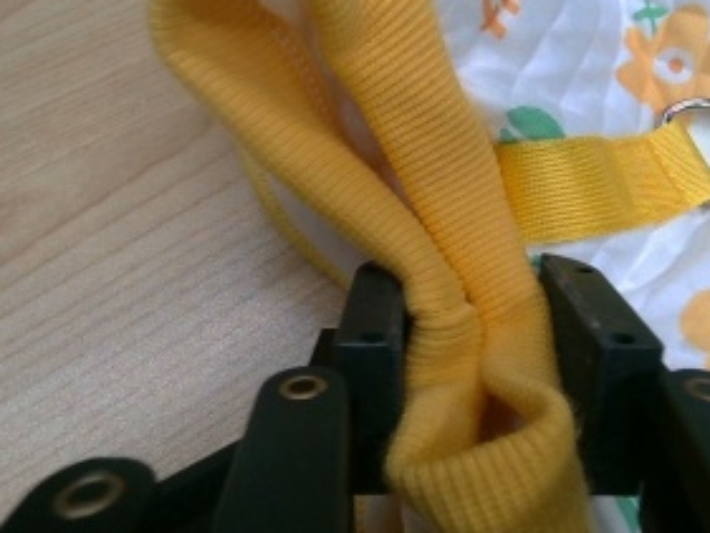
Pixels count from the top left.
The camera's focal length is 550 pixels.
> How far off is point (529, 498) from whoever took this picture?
6.1 cm.
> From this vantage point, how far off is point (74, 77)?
13.8 cm.
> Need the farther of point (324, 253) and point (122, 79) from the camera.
Point (122, 79).
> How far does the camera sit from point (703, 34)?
12.9 cm.
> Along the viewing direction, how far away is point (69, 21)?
14.4 cm.
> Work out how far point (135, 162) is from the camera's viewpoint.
12.8 cm.
